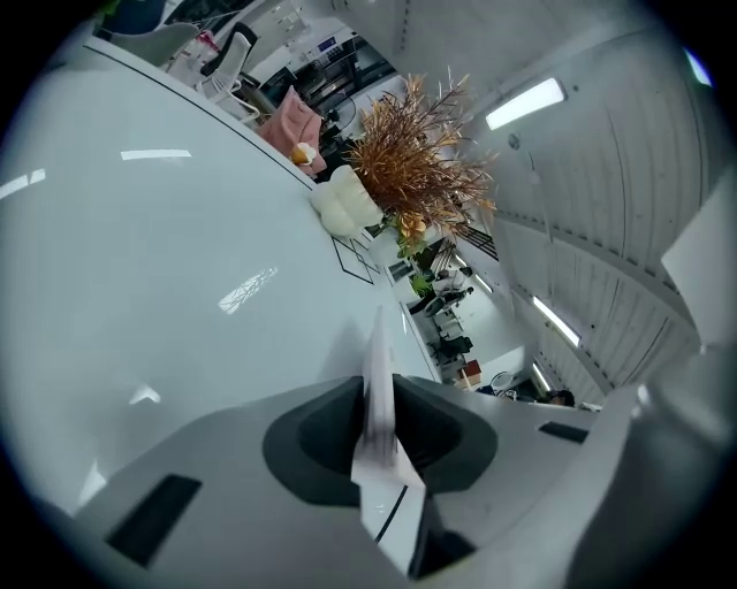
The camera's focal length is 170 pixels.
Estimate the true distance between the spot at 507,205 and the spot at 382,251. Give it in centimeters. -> 352.4
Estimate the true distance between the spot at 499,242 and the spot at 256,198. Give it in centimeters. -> 418.4
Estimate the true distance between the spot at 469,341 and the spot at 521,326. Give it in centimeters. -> 149.7
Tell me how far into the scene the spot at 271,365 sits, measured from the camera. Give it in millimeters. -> 85
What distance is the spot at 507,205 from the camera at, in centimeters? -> 248.3
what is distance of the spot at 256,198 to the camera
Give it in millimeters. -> 136
